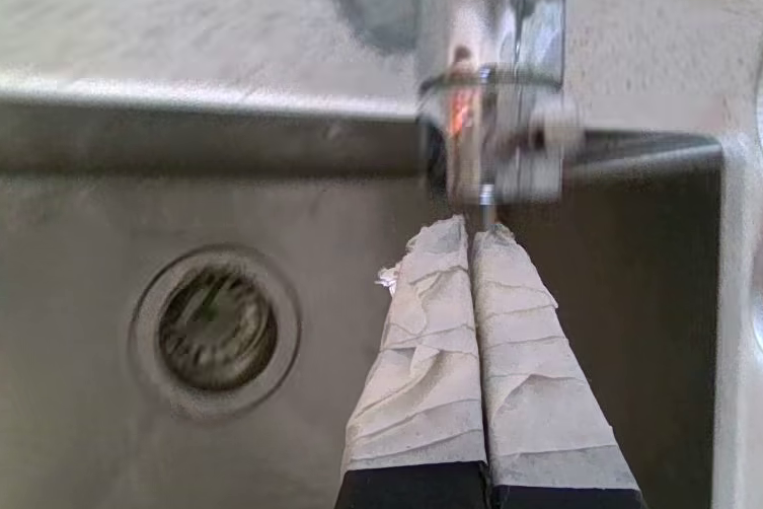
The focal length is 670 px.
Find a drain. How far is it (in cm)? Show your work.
Pixel: (215, 323)
Opposite edges: (158, 390), (276, 272)
Size in the image = sqrt((276 - 158)**2 + (390 - 272)**2) = 167 px
True size ~ 11.3 cm
Distance = focal length * true size / size in the image = 670 * 11.3 / 167 = 45.3 cm
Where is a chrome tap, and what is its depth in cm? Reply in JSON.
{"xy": [480, 27], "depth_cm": 19.6}
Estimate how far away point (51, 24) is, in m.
0.204
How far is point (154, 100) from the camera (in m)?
0.224
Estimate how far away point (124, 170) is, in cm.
39.8
